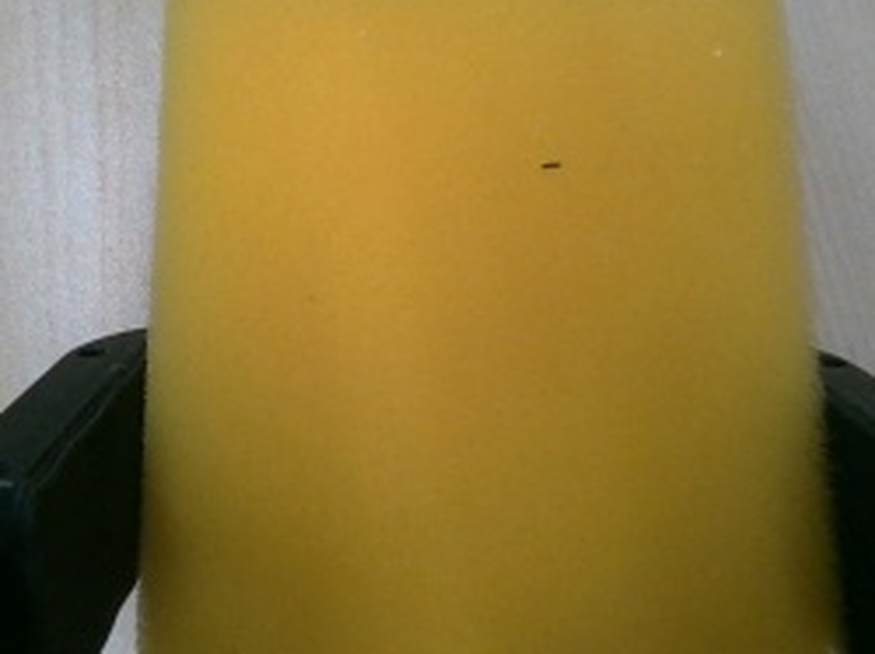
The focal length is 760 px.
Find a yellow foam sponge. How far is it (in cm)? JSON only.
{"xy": [488, 540], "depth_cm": 6.6}
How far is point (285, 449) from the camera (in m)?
0.07
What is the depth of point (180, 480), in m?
0.07
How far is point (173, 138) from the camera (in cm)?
7.4
